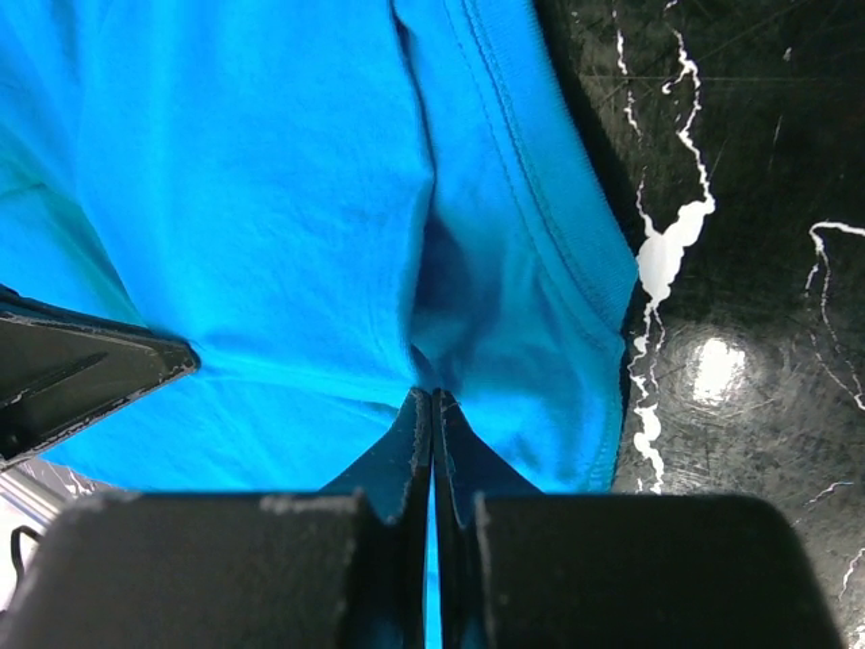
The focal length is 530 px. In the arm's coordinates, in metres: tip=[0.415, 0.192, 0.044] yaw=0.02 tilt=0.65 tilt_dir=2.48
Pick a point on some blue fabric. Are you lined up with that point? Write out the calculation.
Blue fabric: at (343, 195)
Going straight down, the gripper lands at: (467, 364)
Offset right in the picture ≈ -0.042 m
Offset up in the picture ≈ 0.048 m
Picture right, in the arm's axes = (cos(yaw), sin(yaw)) = (cos(0.02), sin(0.02)) = (1.000, 0.020)
Picture up, in the arm's axes = (-sin(yaw), cos(yaw)) = (-0.020, 1.000)
Move = offset right · picture right + offset up · picture up = -0.042 · (1.000, 0.020) + 0.048 · (-0.020, 1.000) = (-0.043, 0.047) m
Target = tip + move = (0.415, 0.192) + (-0.043, 0.047) = (0.372, 0.239) m
Distance to move = √((-0.043)² + 0.047²) = 0.064 m
Lined up (within 0.02 m)? 0.064 ≥ 0.02, so no
